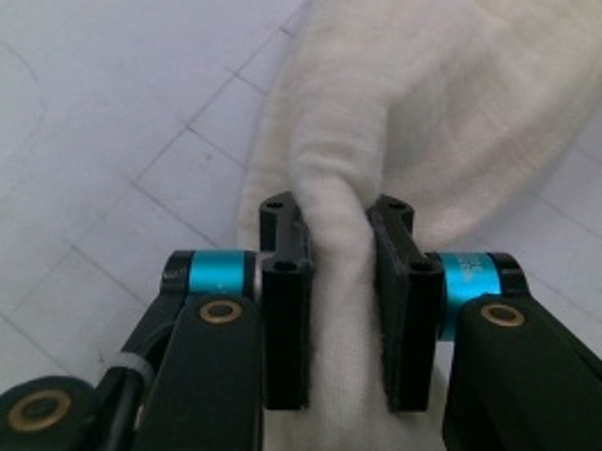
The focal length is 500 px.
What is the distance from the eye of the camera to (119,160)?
115mm

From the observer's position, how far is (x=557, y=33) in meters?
0.129

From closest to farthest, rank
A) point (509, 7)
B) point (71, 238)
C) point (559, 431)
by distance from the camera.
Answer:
point (559, 431) → point (71, 238) → point (509, 7)

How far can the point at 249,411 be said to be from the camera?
0.172 ft

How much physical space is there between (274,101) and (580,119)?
0.079 m

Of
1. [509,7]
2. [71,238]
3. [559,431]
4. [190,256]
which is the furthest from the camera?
[509,7]

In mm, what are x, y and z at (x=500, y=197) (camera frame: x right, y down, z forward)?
(42, -6, 107)

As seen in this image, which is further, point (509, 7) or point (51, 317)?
point (509, 7)

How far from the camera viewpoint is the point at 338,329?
8.4 centimetres

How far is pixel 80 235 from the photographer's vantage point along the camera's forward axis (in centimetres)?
10.9

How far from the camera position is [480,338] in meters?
0.066

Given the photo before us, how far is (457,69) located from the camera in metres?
0.116

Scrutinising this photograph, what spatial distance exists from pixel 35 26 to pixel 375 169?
0.318 ft

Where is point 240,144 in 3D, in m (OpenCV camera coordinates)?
(-0.015, -0.020, 0.120)

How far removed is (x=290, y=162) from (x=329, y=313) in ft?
0.102

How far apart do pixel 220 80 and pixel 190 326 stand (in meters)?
0.079

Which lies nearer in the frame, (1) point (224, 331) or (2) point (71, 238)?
(1) point (224, 331)

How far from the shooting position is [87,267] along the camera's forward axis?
0.106 metres

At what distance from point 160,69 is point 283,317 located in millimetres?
80

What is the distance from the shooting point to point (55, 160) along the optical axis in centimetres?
11.3

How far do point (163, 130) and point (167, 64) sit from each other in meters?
0.019

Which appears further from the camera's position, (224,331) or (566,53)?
(566,53)

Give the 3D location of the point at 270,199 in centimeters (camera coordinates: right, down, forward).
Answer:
(-0.6, -0.5, 9.6)
